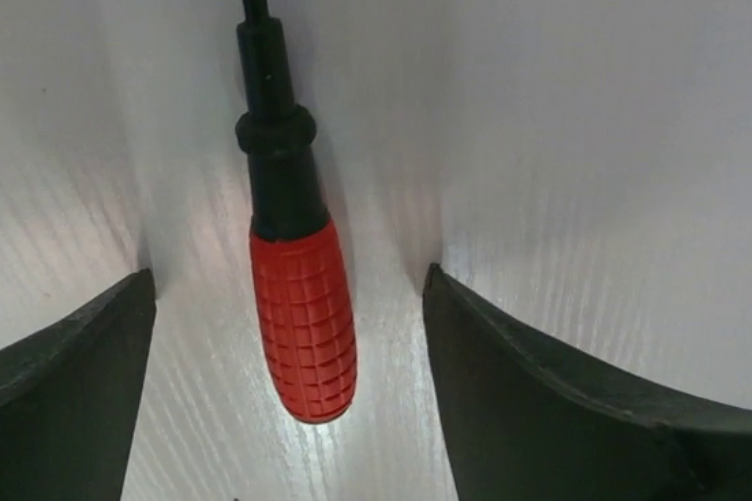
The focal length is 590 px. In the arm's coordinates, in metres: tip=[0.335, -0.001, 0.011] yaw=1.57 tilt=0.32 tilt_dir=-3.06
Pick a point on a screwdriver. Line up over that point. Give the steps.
Screwdriver: at (295, 247)
Where the gripper would land: (288, 283)
Error right in the image ≈ 0.002 m
Error up in the image ≈ 0.021 m
Image right, in the arm's axes = (cos(yaw), sin(yaw)) = (cos(1.57), sin(1.57)) = (0.001, 1.000)
Image up, in the arm's axes = (-sin(yaw), cos(yaw)) = (-1.000, 0.001)
Move = error right * image right + error up * image up = 0.002 * (0.001, 1.000) + 0.021 * (-1.000, 0.001) = (-0.021, 0.002) m
New position = tip + move = (0.335, -0.001) + (-0.021, 0.002) = (0.314, 0.001) m
Length of the move = sqrt((-0.021)^2 + 0.002^2) = 0.021 m
Lined up to begin with (within 0.02 m)? 0.021 >= 0.02, so no
